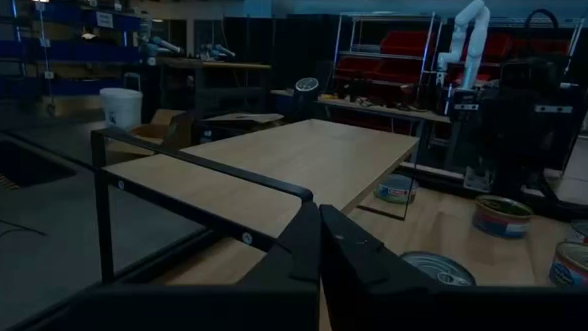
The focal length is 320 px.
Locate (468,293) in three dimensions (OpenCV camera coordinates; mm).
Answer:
(19, 14, 36)

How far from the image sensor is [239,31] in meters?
4.32

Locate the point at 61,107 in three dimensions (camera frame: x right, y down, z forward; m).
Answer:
(-2.822, -0.704, 3.896)

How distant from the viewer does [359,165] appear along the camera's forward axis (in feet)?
1.17

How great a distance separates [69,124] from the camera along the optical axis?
3.85 m

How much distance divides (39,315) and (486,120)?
2.065 feet

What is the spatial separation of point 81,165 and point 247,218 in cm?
316.9

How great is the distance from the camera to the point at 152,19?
439.8 cm

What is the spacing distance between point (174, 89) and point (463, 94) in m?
3.45

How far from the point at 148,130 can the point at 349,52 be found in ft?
8.01

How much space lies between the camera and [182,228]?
1.441 feet

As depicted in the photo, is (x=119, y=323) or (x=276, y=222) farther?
(x=276, y=222)

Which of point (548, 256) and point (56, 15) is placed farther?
point (56, 15)

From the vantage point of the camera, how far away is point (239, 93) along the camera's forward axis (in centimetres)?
362.8

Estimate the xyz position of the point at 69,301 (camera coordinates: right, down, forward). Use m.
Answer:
(-0.206, 0.125, 0.295)

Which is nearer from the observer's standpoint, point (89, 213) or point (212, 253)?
point (212, 253)

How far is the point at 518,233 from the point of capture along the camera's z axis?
52.1 centimetres

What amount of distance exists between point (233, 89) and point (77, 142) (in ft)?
5.76

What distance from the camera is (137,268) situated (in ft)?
1.15

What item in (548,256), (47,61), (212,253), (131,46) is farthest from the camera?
(131,46)

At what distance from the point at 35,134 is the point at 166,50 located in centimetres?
172.9

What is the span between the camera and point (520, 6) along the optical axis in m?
3.56

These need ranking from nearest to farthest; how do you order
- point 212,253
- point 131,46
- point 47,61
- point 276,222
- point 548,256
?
1. point 276,222
2. point 212,253
3. point 548,256
4. point 47,61
5. point 131,46
